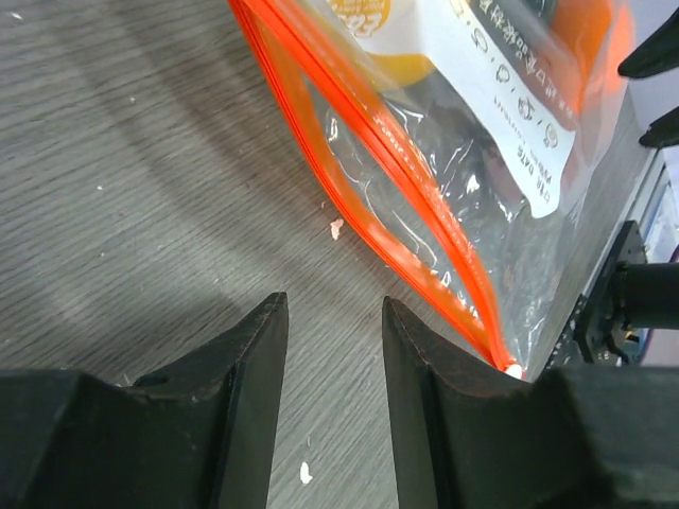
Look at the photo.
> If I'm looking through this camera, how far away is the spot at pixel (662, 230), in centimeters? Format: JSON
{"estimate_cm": 56.5}
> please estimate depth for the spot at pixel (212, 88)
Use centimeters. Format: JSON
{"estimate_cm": 15.8}
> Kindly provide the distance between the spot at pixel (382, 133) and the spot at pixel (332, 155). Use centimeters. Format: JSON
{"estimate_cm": 5.8}
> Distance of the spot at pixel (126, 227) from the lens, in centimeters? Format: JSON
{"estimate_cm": 13.6}
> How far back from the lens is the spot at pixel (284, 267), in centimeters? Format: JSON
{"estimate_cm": 17.4}
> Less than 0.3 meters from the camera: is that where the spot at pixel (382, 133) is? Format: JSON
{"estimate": true}
